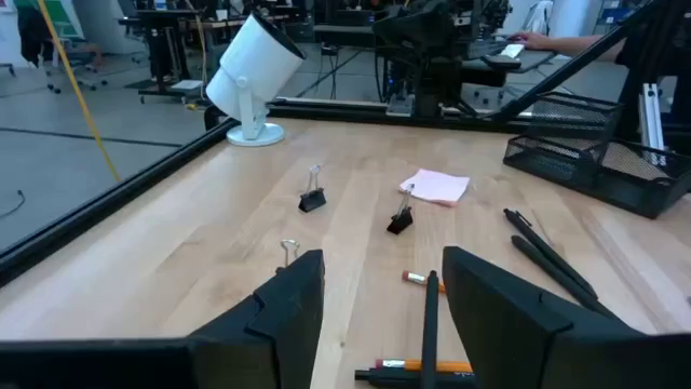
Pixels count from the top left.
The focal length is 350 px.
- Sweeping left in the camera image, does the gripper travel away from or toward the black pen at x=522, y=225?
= away from
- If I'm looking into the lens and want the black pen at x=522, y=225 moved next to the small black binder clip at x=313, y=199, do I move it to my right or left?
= right
